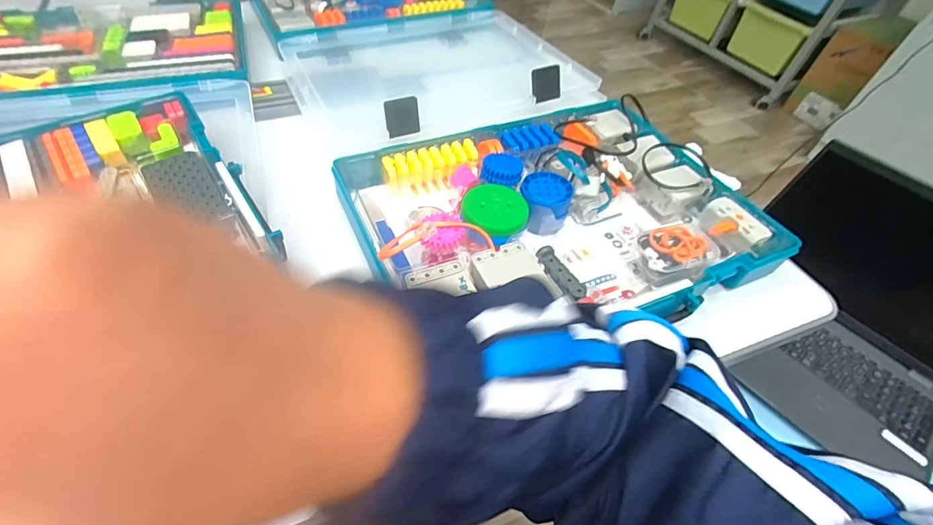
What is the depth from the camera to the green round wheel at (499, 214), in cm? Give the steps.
Edges: (460, 210), (529, 210)
True size parallel to the image plane ≈ 6.3 cm
Apparent size = 529 - 460 = 69 px
Focal length ≈ 440 px
Depth = focal length × true size / apparent size = 440 × 6.3 / 69 = 40.2 cm
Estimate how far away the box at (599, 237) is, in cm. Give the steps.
Edges: (332, 164), (798, 249)
True size parallel to the image plane ≈ 46.0 cm
Apparent size = √((798 - 332)² + (249 - 164)²) = 474 px
Depth = focal length × true size / apparent size = 440 × 46.0 / 474 = 42.7 cm
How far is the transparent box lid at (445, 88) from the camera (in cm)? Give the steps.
Edges: (317, 141), (598, 75)
True size parallel to the image plane ≈ 39.2 cm
Apparent size = √((598 - 317)² + (141 - 75)²) = 289 px
Depth = focal length × true size / apparent size = 440 × 39.2 / 289 = 59.7 cm
